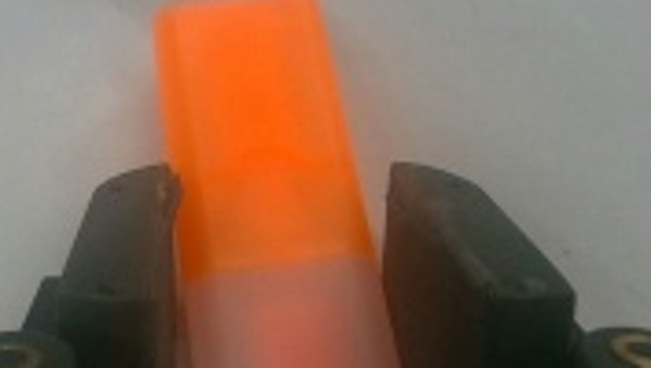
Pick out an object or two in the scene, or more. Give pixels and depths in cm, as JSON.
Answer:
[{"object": "orange highlighter", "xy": [274, 241], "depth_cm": 9.6}]

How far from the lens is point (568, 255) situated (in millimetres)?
118

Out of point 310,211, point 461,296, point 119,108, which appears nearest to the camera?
point 461,296

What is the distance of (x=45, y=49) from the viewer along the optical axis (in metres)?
0.122

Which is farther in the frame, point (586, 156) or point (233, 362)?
point (586, 156)

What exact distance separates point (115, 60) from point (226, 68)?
1.03 inches

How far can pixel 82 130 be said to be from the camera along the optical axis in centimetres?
11.7

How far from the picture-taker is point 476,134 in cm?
12.5

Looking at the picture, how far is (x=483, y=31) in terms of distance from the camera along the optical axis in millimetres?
133

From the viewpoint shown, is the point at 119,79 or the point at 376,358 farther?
the point at 119,79

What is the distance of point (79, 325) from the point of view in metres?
0.069

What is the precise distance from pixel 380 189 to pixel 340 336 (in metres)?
0.031

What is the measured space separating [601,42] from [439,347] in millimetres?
73

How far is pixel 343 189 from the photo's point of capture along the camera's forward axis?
10.2 cm

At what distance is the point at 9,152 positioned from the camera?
0.374 feet

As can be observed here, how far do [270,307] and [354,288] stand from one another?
0.010m

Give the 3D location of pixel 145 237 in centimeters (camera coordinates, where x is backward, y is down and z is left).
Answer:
(-8.1, 0.6, 1.9)

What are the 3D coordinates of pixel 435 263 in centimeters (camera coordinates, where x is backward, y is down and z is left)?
(-8.3, 0.8, -1.1)
